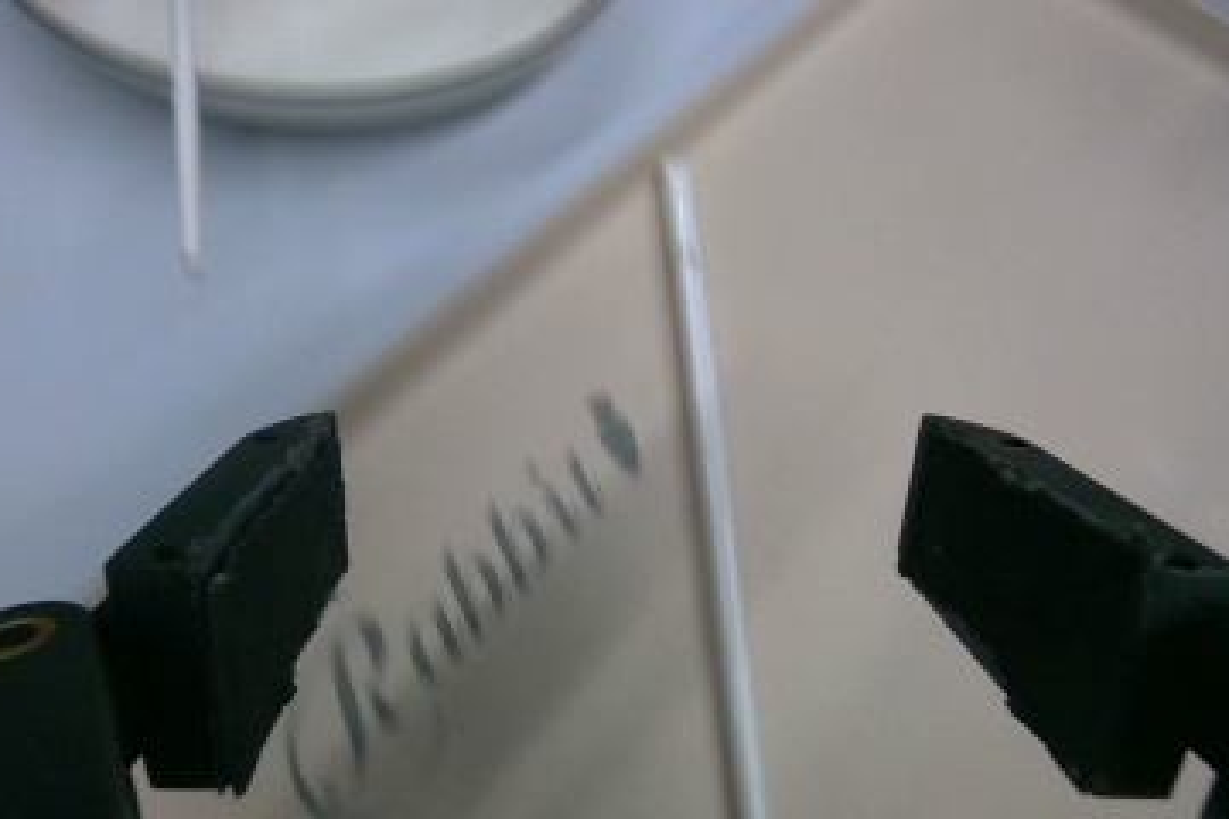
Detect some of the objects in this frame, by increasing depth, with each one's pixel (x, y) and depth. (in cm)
- thin white stick: [745, 766]; 15.2 cm
- thin white stick: [182, 42]; 17.9 cm
- white round plate: [267, 63]; 20.1 cm

